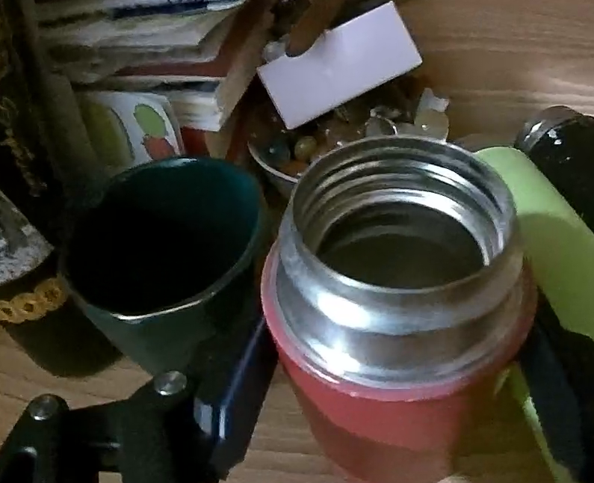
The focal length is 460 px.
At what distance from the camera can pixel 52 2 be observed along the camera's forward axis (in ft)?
0.512

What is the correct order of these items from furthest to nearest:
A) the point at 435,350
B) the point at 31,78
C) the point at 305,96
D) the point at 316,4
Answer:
the point at 305,96, the point at 316,4, the point at 31,78, the point at 435,350

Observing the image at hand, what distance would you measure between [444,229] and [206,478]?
74 millimetres

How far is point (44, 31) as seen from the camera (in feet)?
0.486

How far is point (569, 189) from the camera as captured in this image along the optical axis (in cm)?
19.1

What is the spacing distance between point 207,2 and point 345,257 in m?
0.119

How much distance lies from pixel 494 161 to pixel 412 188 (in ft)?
0.372

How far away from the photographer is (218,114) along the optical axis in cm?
19.0

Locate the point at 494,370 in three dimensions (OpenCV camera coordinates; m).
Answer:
(0.038, 0.027, 0.083)

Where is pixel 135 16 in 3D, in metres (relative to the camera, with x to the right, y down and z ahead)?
(-0.070, -0.086, 0.162)

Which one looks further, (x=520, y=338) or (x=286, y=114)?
(x=286, y=114)

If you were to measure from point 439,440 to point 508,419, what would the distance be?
0.285 feet

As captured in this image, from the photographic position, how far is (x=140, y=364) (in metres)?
0.147

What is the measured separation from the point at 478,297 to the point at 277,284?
4.0cm

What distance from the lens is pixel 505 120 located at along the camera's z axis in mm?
285

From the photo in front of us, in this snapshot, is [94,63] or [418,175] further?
[94,63]

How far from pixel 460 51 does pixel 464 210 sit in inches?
8.12

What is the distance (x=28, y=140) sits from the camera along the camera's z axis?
5.56 inches

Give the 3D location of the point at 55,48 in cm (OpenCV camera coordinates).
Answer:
(-10.0, -7.0, 15.3)

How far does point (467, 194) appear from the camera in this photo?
0.304ft

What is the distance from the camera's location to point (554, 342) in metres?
0.085

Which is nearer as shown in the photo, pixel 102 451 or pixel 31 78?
pixel 102 451

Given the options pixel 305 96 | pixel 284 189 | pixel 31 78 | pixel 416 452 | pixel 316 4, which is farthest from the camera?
pixel 284 189
